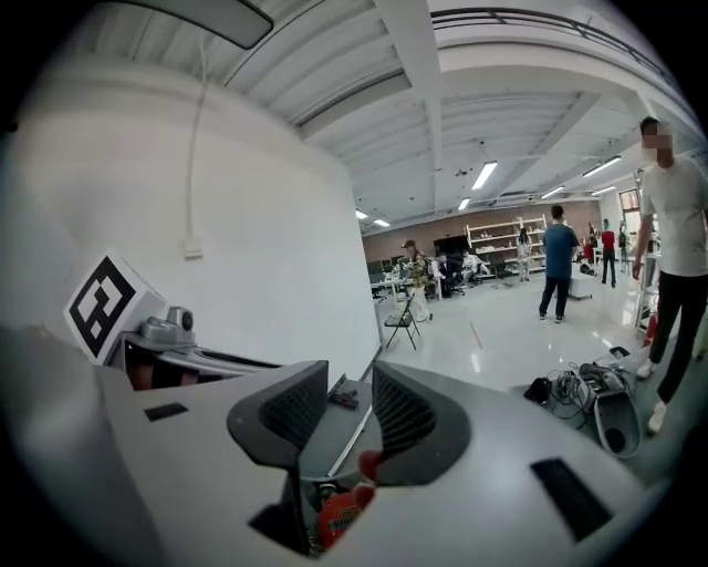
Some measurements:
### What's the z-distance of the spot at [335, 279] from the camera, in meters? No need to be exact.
About 1.65 m

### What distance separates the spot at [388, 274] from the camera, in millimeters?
About 4446 mm

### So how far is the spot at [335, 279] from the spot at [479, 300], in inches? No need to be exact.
About 150 in

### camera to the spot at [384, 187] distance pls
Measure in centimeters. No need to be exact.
About 329 cm

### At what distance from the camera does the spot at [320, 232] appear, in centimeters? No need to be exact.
About 152 cm

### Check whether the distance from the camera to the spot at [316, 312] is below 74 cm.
No

